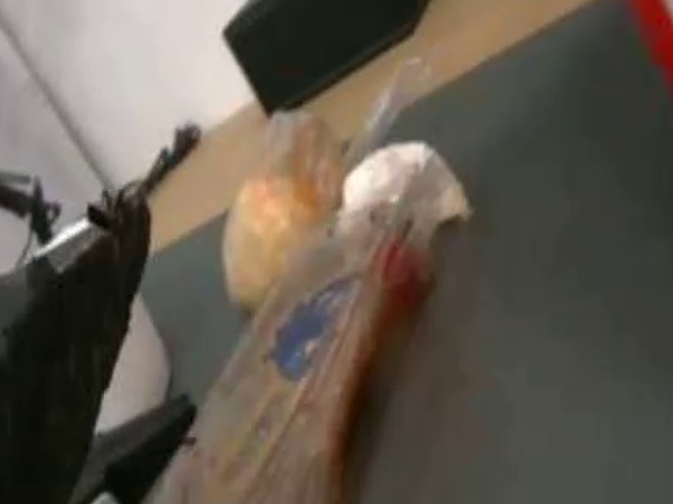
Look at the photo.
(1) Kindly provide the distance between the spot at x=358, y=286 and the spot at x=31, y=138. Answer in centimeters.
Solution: 93.1 cm or so.
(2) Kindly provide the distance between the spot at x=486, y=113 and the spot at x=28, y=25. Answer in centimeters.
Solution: 84.4 cm or so.
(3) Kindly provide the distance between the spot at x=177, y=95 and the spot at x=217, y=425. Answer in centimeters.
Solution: 75.4 cm or so.
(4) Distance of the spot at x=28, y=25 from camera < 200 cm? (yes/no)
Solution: yes
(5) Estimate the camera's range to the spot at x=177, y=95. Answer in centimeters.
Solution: Looks like 107.0 cm.
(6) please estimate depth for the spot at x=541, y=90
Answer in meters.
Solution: Roughly 0.471 m.
